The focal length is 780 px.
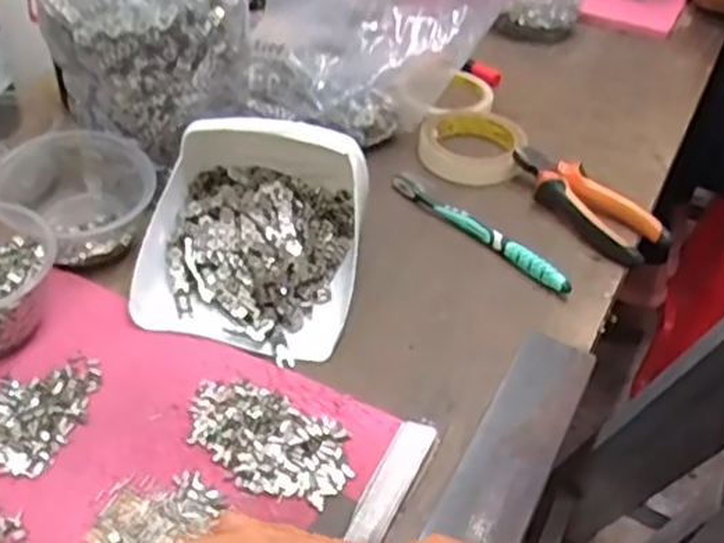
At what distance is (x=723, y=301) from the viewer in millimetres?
1312

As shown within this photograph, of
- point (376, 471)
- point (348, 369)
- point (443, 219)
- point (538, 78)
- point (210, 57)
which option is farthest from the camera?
point (538, 78)

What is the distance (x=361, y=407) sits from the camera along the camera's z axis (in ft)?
1.601

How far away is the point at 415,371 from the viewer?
0.530 metres

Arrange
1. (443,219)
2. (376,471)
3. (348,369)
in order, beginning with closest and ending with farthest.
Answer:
1. (376,471)
2. (348,369)
3. (443,219)

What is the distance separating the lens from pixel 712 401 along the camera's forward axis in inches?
34.53

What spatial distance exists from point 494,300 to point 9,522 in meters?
0.357

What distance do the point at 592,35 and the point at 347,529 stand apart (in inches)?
29.87

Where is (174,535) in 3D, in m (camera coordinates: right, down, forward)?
(-0.100, 0.142, 0.416)

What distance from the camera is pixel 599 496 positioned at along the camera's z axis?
1082 mm

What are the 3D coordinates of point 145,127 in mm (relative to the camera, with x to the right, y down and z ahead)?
(-167, -111, 597)

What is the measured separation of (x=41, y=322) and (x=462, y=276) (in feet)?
1.019

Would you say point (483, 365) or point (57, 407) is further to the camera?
point (483, 365)

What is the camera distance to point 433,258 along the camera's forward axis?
63.1cm

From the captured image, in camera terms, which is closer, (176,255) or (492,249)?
(176,255)

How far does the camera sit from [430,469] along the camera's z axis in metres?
0.473

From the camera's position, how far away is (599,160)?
79.3 cm

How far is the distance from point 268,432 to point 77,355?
0.141 meters

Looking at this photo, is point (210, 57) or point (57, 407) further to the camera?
point (210, 57)

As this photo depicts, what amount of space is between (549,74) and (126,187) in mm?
515

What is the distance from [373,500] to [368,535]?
0.021 meters

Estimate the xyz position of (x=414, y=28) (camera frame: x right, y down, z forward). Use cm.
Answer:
(4.7, -21.9, 70.5)

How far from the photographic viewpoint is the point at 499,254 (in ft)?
2.056
